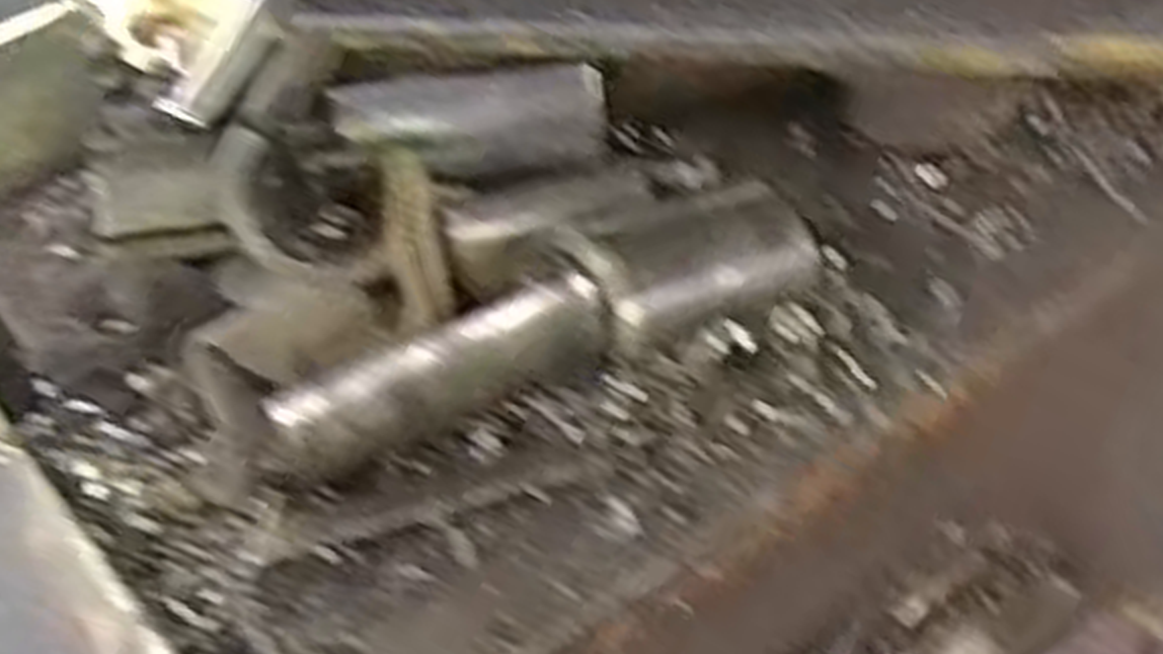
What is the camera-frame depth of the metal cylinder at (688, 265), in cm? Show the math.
Edge pixels: (603, 301), (805, 222)
Actual size across the view ≈ 7.8 cm
Size in the image = √((805 - 603)² + (301 - 222)²) = 217 px
Focal length ≈ 1460 px
Distance = focal length · actual size / size in the image = 1460 · 7.8 / 217 = 52.5 cm
